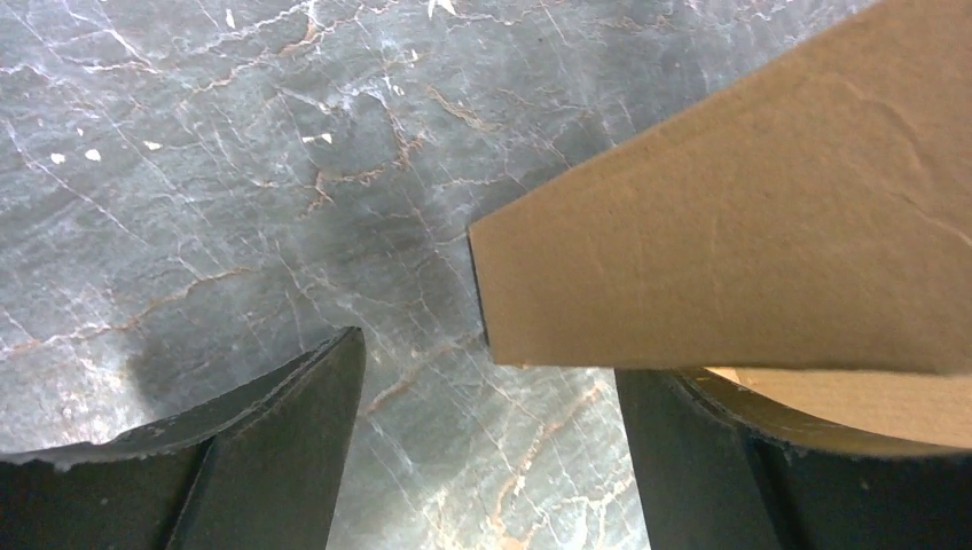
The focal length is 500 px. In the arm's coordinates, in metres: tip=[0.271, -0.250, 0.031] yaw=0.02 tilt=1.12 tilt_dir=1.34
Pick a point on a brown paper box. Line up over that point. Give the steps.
Brown paper box: pixel (754, 241)
Going straight down, the gripper lands at: (456, 342)
Offset right in the picture ≈ 0.010 m
Offset up in the picture ≈ 0.013 m
Picture right, in the arm's axes = (cos(yaw), sin(yaw)) = (cos(0.02), sin(0.02)) = (1.000, 0.020)
Picture up, in the arm's axes = (-sin(yaw), cos(yaw)) = (-0.020, 1.000)
Move = offset right · picture right + offset up · picture up = 0.010 · (1.000, 0.020) + 0.013 · (-0.020, 1.000) = (0.010, 0.013) m
Goal = tip + move = (0.271, -0.250) + (0.010, 0.013) = (0.281, -0.237) m
Distance to move = √(0.010² + 0.013²) = 0.016 m
Already lined up (within 0.02 m)? 0.016 < 0.02, so yes
